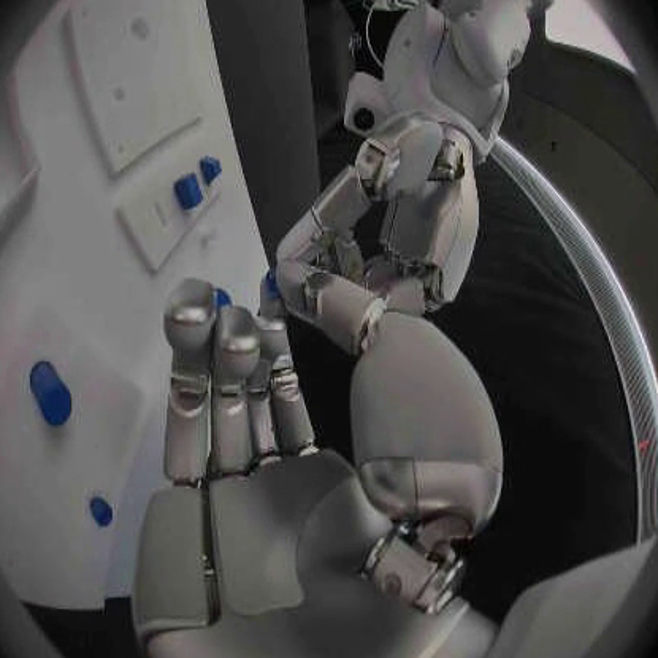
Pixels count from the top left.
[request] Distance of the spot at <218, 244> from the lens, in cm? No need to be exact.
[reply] Approximately 21 cm
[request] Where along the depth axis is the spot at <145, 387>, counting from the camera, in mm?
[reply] Approximately 136 mm
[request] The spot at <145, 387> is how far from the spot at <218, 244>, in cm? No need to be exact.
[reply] Approximately 14 cm
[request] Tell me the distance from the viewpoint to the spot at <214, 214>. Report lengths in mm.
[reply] Approximately 200 mm
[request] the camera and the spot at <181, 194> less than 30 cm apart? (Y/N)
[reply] Y
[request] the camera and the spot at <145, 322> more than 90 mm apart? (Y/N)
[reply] Y
